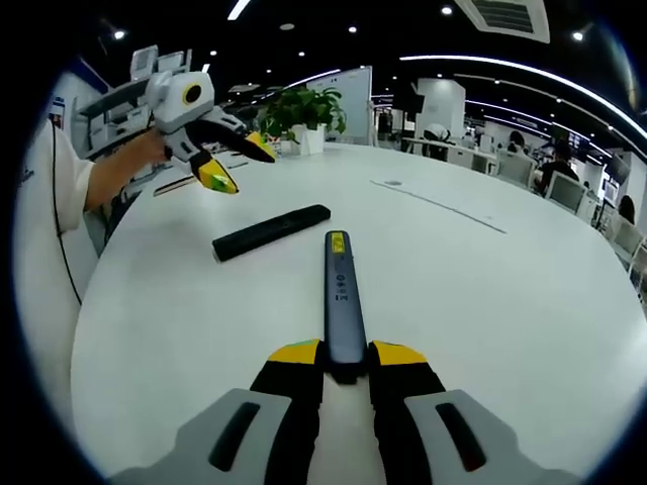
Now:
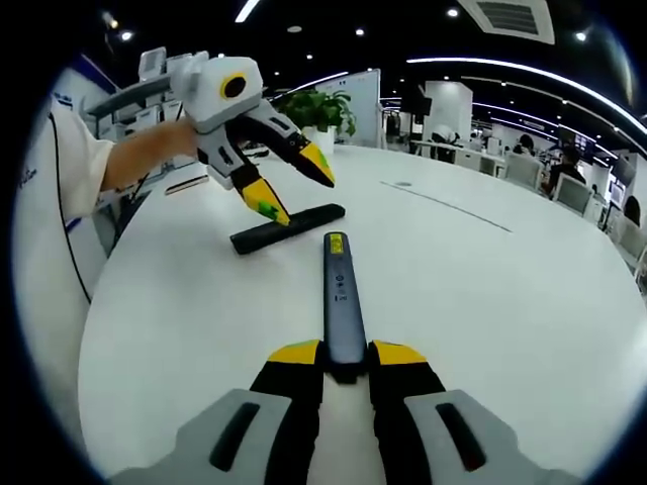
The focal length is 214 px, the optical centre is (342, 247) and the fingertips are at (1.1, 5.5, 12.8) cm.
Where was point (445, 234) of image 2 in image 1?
[437, 236]
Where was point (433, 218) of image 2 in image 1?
[424, 219]
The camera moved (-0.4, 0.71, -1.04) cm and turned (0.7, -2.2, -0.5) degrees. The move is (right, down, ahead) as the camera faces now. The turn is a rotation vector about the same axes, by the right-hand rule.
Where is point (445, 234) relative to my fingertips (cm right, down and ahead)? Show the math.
In image 1: (437, 236)
Lens distortion: small
With the camera's turn undone = (437, 236) rotated by (-0.7, 2.2, 0.5) degrees = (447, 239)
Shift in y = 239 - 234 = 5 px, too small to triangulate
Estimated depth ≈ 25.2 cm
Right of the camera ≈ 13.3 cm
Down from the camera ≈ -1.7 cm
From the fingertips = (right, down, depth) - fingertips = (13.3, -1.7, 25.2) - (1.1, 5.5, 12.8) = (12.2, -7.2, 12.4) cm
Between the fingers? no
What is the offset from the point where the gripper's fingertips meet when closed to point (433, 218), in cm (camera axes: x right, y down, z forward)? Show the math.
In image 1: (424, 219)
Lens distortion: small
With the camera's turn undone = (424, 219) rotated by (-0.7, 2.2, 0.5) degrees = (434, 222)
Shift in y = 222 - 218 = 4 px, too small to triangulate
Estimated depth ≈ 29.4 cm
Right of the camera ≈ 13.5 cm
Down from the camera ≈ -4.3 cm
From the fingertips = (right, down, depth) - fingertips = (13.5, -4.3, 29.4) - (1.1, 5.5, 12.8) = (12.4, -9.8, 16.6) cm
Between the fingers? no
